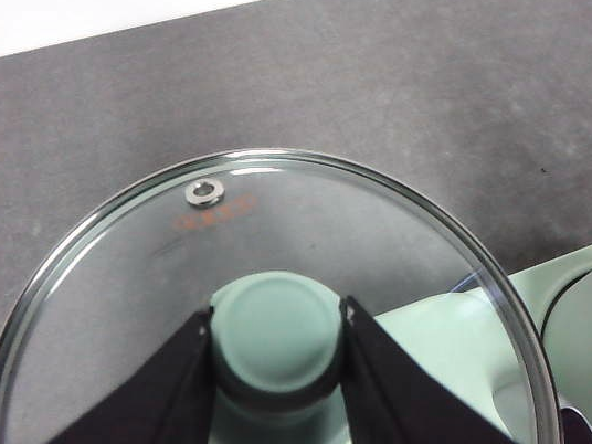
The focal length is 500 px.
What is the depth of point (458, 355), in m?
0.248
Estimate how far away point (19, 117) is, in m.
0.456
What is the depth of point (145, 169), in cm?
43.5
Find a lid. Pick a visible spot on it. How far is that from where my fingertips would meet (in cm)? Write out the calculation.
Where the fingertips would meet: pixel (281, 317), depth: about 12.3 cm
Lid: pixel (319, 221), depth: about 16.9 cm
Ahead = object depth - fingertip depth = 16.9 - 12.3 = 4.6 cm
Right of the fingertips: about 1.3 cm
Down from the fingertips: about -2.1 cm
Total distance = sqrt(ahead^2 + right^2 + down^2) = sqrt(4.6^2 + 1.3^2 + (-2.1)^2) = 5.2 cm
